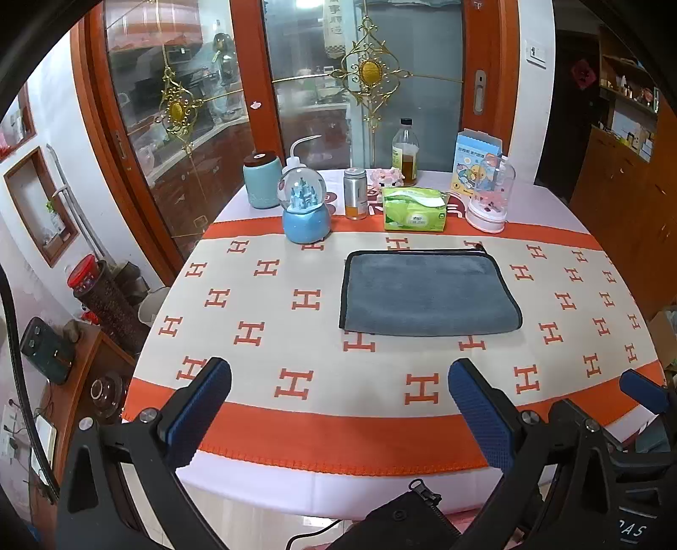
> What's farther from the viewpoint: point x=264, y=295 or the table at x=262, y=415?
Point x=264, y=295.
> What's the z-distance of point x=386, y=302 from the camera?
Roughly 16 inches.
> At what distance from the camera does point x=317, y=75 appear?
Roughly 23 inches.
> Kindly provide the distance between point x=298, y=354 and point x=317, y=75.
Roughly 31 inches.
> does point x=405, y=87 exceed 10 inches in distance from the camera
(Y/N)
Y.
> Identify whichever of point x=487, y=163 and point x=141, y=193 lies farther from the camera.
Point x=141, y=193.
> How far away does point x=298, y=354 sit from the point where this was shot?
Roughly 14 inches.
